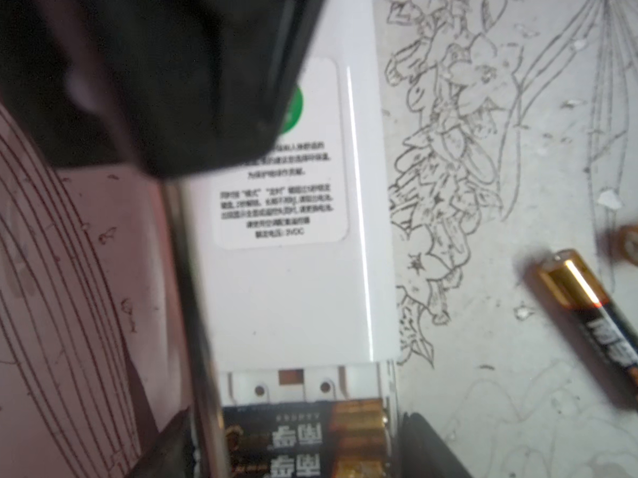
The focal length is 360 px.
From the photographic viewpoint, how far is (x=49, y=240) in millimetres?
105

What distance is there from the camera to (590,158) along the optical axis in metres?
0.103

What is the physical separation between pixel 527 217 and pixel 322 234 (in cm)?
6.0

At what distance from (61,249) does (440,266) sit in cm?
11.1

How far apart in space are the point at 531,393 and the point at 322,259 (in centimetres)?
6.7

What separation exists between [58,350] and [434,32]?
0.141m

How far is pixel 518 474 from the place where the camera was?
9.9 centimetres

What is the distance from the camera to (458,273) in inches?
4.01

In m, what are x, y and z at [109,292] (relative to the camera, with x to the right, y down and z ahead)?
(-0.062, 0.015, 0.104)

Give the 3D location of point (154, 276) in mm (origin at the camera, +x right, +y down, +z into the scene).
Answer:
(-49, 10, 104)

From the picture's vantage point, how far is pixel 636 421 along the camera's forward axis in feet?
0.325

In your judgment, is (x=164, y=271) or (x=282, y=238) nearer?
(x=282, y=238)

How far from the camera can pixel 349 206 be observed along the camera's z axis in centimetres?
8.3

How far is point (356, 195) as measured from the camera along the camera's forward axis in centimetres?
8.3

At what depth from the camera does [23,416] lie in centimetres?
10.2

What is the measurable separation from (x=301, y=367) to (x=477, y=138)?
0.076 m

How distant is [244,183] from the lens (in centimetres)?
8.3

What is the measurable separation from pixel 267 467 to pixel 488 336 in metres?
0.065

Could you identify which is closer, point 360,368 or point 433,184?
point 360,368

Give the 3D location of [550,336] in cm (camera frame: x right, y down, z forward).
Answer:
(6.1, 2.4, 10.0)

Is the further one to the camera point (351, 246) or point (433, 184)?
point (433, 184)
